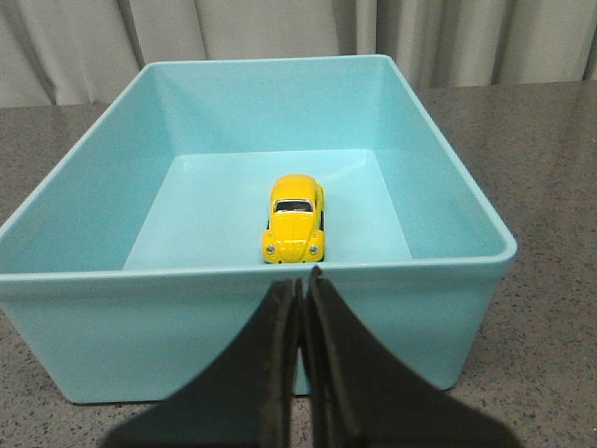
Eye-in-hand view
(1) Between the spot at column 383, row 226 and the spot at column 383, row 107, which is nearer the lens?
Solution: The spot at column 383, row 226.
(2) Between the spot at column 63, row 184 and the spot at column 238, row 23, which is nearer the lens?
Solution: The spot at column 63, row 184.
(3) Between the spot at column 132, row 21 and the spot at column 203, row 271, which is nearer the lens?
Solution: The spot at column 203, row 271.
(4) Compute the depth of the spot at column 437, row 199 in camera coordinates. (in centimeters)
Solution: ~28.8 cm.
(5) How long would a straight line from the spot at column 437, row 199 to the spot at column 132, row 21 be in centimeters?
Solution: ~48.8 cm.
